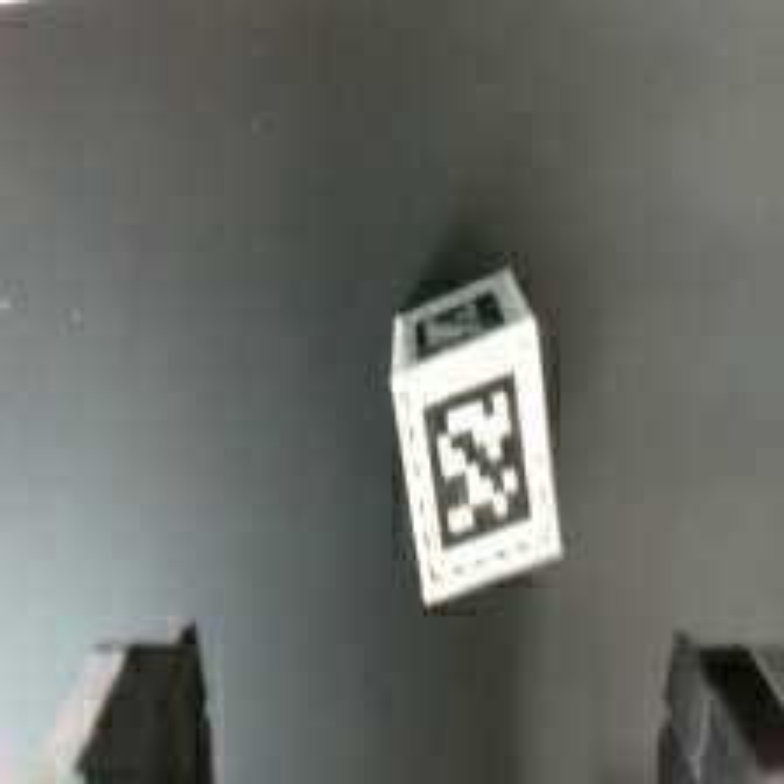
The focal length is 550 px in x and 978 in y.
width of the tagged cube located at (467, 362)? A rough figure will do. In reality, the tagged cube located at (467, 362) is 31 mm wide.
For this image, determine the depth of the tagged cube located at (467, 362). A rough figure will do. From the lens, the tagged cube located at (467, 362) is about 114 mm away.
